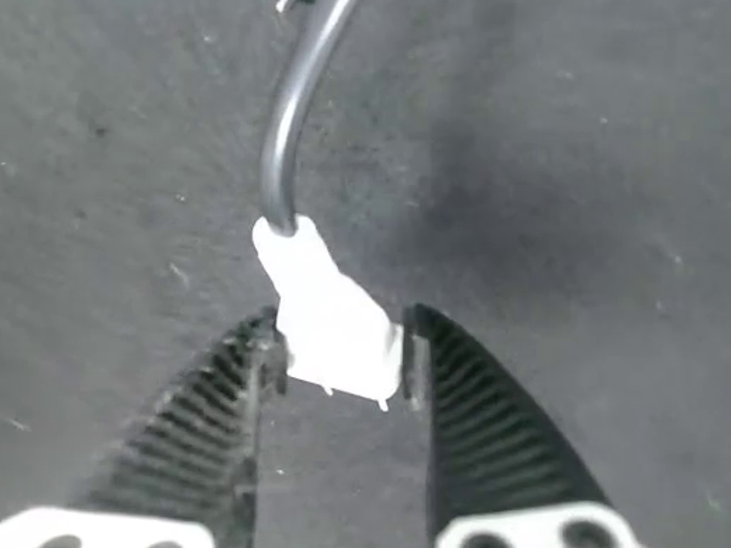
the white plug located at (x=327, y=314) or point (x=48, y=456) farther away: point (x=48, y=456)
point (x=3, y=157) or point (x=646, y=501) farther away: point (x=646, y=501)
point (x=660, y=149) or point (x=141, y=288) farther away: point (x=141, y=288)
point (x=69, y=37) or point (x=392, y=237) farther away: point (x=392, y=237)
